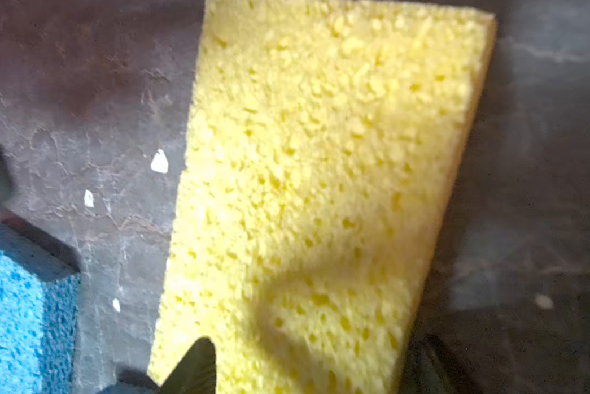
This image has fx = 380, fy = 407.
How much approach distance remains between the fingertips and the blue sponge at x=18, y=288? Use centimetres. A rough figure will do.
6
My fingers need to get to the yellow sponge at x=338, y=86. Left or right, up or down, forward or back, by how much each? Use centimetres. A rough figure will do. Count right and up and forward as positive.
1, 6, 2
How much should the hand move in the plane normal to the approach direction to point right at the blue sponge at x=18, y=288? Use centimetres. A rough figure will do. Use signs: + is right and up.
-13, -4
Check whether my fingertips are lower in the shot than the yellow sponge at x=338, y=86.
yes
